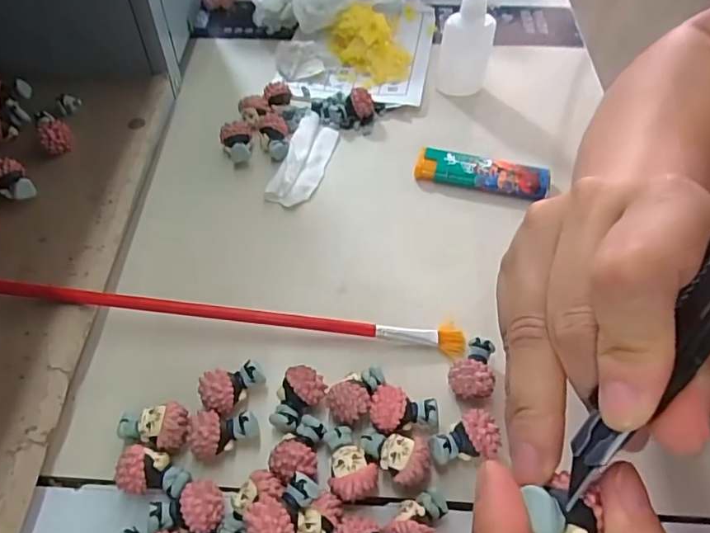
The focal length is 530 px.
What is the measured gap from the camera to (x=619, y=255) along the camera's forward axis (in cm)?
12.5

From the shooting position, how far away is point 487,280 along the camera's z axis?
0.28 m

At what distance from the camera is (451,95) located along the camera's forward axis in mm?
385

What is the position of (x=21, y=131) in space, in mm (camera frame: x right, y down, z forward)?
(-211, -85, 330)

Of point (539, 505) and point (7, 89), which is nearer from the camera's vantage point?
point (539, 505)

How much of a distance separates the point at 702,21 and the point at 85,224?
36.5 centimetres

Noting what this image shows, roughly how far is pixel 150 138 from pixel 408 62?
200mm

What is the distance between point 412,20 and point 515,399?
0.37 metres

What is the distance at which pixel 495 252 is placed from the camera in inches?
11.29

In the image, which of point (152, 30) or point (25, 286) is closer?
point (25, 286)

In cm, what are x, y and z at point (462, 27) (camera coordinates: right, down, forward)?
(6.8, -15.3, 34.9)

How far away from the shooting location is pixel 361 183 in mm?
333

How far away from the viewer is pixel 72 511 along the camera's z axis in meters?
0.22

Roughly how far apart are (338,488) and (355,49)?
315 mm

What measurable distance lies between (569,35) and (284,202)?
28.7 centimetres

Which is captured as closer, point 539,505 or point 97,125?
point 539,505

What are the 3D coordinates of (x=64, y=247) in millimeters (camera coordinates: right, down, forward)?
(-152, -10, 274)

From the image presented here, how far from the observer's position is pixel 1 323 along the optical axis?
247mm

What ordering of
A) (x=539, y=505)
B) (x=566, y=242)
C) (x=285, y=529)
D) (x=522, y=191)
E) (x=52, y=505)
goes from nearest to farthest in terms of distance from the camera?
(x=539, y=505), (x=566, y=242), (x=285, y=529), (x=52, y=505), (x=522, y=191)

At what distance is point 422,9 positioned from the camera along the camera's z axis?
44.9 centimetres

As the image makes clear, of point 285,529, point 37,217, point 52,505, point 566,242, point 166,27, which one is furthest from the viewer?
point 166,27

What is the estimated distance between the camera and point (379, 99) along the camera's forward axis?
37.6 cm

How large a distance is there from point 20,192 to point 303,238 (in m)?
0.16
